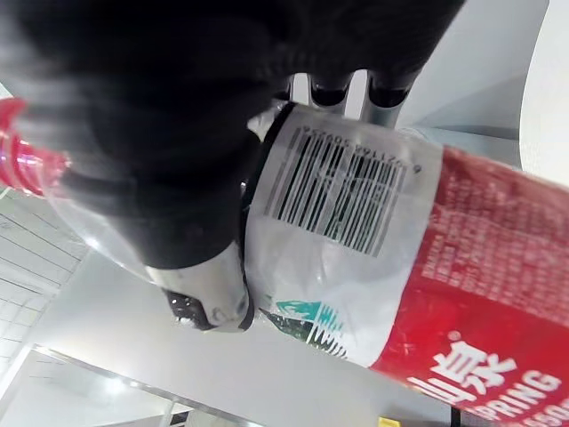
<question>How much is the distance from the point at column 424, row 290 to the bottle near column 373, row 240? Measure in centimetres.</question>
<answer>1.8cm</answer>
<question>Along the viewing direction, how far away is the point at column 491, row 177?
(a) 4.1cm
(b) 13.6cm
(c) 25.0cm
(d) 7.4cm</question>
<answer>d</answer>
<question>Distance, the point at column 314, row 179 to the point at column 460, row 342?
(a) 22.5cm
(b) 5.7cm
(c) 14.2cm
(d) 9.0cm</question>
<answer>b</answer>
<question>What distance is the bottle near column 373, row 240 from the camera at?
(a) 11.3cm
(b) 18.3cm
(c) 29.6cm
(d) 7.0cm</question>
<answer>d</answer>
<question>I'd like the distance from the camera to the point at column 460, row 210.
(a) 7.1cm
(b) 11.9cm</question>
<answer>a</answer>
<question>What's the camera's distance to the point at column 54, row 170?
(a) 7.8cm
(b) 2.6cm
(c) 4.5cm
(d) 13.5cm</question>
<answer>a</answer>
<question>Does the point at column 295, row 68 fall at a range of less than 7cm from the camera?
(a) No
(b) Yes</question>
<answer>b</answer>
<question>Taking depth into account, what's the distance between the point at column 460, row 210 and the point at column 295, row 68?
(a) 3.2cm
(b) 9.7cm
(c) 5.5cm
(d) 16.9cm</question>
<answer>c</answer>
